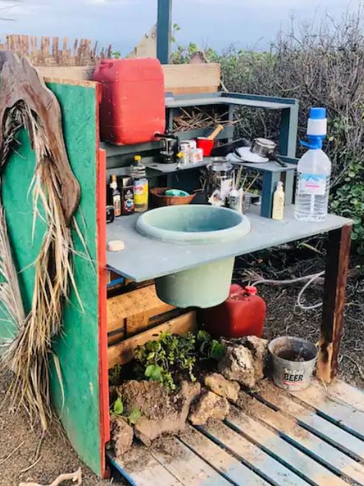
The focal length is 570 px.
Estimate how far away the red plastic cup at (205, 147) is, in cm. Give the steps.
Edge pixels: (205, 137), (205, 157)
Real span ≈ 11.6 cm
Apparent span = 157 - 137 = 20 px
Distance from the camera = focal length · real span / apparent span = 570 · 11.6 / 20 = 330.6 cm
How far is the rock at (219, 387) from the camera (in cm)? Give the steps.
Edge pixels: (204, 377), (238, 395)
Real span ≈ 20.7 cm
Apparent span = √((238 - 204)² + (395 - 377)²) = 38 px
Distance from the camera = focal length · real span / apparent span = 570 · 20.7 / 38 = 310.5 cm
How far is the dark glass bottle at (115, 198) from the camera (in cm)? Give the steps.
Edge pixels: (113, 174), (117, 216)
Real span ≈ 21.6 cm
Apparent span = √((117 - 113)² + (216 - 174)²) = 42 px
Distance from the camera = focal length · real span / apparent span = 570 · 21.6 / 42 = 293.1 cm
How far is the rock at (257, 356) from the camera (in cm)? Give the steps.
Edge pixels: (241, 337), (262, 378)
Real span ≈ 26.2 cm
Apparent span = √((262 - 241)² + (378 - 337)²) = 46 px
Distance from the camera = focal length · real span / apparent span = 570 · 26.2 / 46 = 324.7 cm
